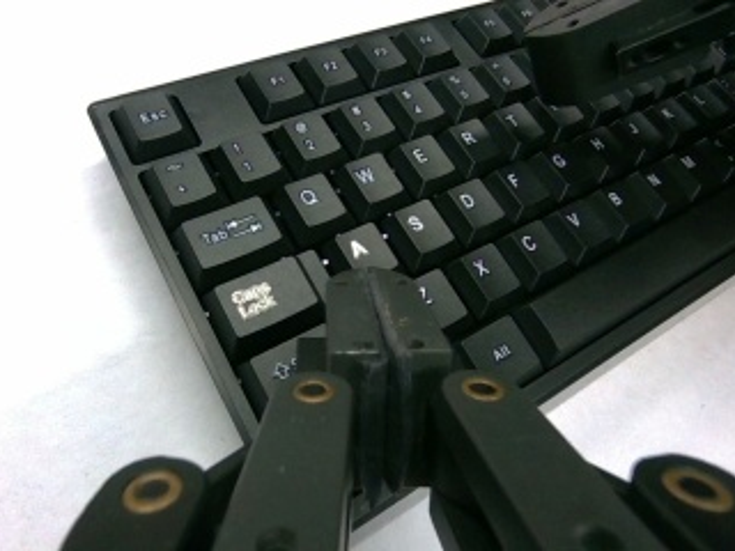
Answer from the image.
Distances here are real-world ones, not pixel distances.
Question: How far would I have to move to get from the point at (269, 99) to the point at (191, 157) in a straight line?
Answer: 3.0 cm

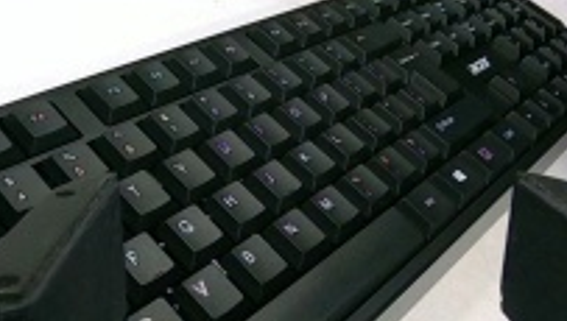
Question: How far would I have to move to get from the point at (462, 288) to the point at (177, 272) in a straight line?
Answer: 11.1 cm

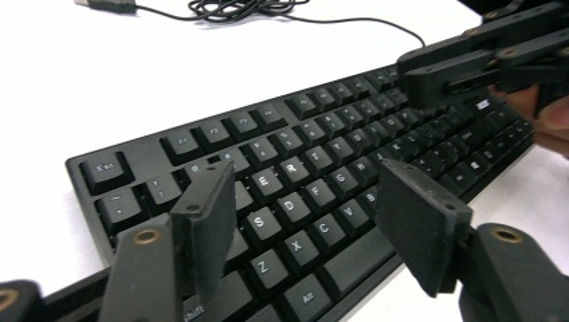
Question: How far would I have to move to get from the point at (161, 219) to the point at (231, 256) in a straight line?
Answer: 3.5 cm

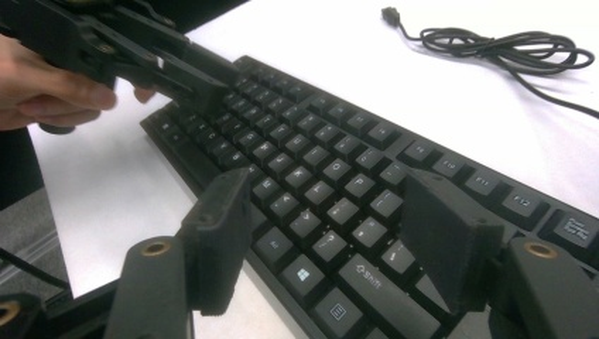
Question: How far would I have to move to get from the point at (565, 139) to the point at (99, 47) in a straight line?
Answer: 28.1 cm

